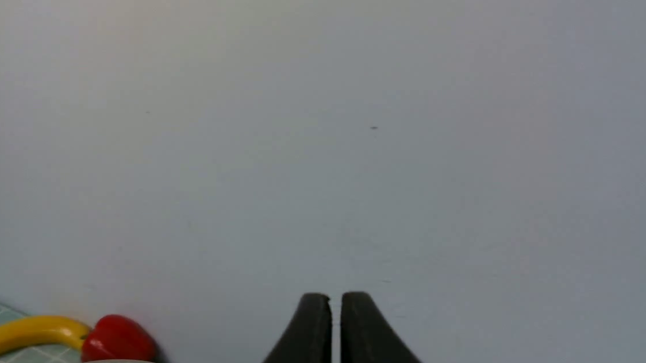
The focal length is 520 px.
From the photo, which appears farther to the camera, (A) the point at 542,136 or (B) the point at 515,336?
(B) the point at 515,336

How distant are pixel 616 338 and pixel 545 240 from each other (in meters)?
0.11

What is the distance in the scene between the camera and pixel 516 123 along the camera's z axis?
0.44 meters

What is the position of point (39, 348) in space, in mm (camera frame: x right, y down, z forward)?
(-401, 237, 732)

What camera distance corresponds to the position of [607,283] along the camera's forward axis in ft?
1.49

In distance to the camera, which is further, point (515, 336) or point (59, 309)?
point (59, 309)

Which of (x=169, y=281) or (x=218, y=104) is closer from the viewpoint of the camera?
(x=218, y=104)

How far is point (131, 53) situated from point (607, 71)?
452mm

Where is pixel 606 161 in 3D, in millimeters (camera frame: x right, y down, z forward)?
(226, -16, 422)

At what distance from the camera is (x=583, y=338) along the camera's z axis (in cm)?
47.9

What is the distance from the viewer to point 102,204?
0.65 m

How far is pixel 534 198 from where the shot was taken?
0.45m

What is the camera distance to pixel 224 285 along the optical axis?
2.048ft

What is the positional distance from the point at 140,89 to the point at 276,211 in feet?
0.66

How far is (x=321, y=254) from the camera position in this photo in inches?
21.91

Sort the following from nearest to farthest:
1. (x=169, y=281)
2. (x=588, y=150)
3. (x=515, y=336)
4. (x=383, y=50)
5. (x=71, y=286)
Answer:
(x=588, y=150)
(x=383, y=50)
(x=515, y=336)
(x=169, y=281)
(x=71, y=286)

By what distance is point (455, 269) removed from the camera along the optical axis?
0.50 m

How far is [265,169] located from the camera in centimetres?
54.7

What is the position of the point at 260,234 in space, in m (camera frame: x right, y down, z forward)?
(-0.070, 0.059, 0.578)

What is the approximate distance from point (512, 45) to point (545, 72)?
3.3cm

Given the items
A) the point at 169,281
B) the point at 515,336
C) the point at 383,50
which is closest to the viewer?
the point at 383,50

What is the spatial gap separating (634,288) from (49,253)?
702 millimetres

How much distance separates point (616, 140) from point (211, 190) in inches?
15.58
